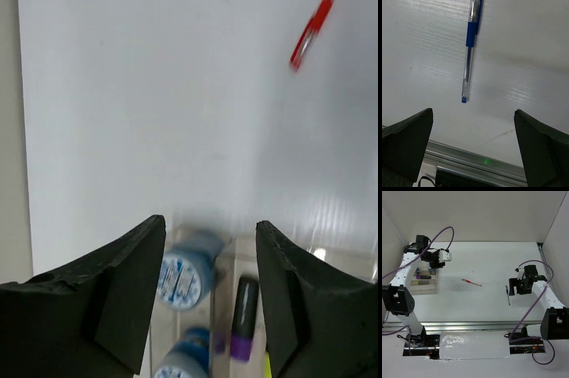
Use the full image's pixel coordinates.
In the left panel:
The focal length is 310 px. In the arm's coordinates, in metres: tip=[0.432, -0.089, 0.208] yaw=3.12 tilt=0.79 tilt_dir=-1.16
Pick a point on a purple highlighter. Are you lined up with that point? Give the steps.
Purple highlighter: pixel (242, 319)
Where the gripper would land if it went straight down: (289, 178)
Error right in the image ~ -0.043 m
Error up in the image ~ -0.166 m
Image right, in the arm's axes = (cos(yaw), sin(yaw)) = (cos(3.12), sin(3.12)) = (-1.000, 0.022)
Image up, in the arm's axes = (-sin(yaw), cos(yaw)) = (-0.022, -1.000)
Move = error right * image right + error up * image up = -0.043 * (-1.000, 0.022) + (-0.166) * (-0.022, -1.000) = (0.047, 0.165) m
Goal = tip + move = (0.432, -0.089) + (0.047, 0.165) = (0.479, 0.076) m
Distance to move = sqrt(0.047**2 + 0.165**2) = 0.172 m
Lined up (within 0.02 m)? 0.172 >= 0.02, so no
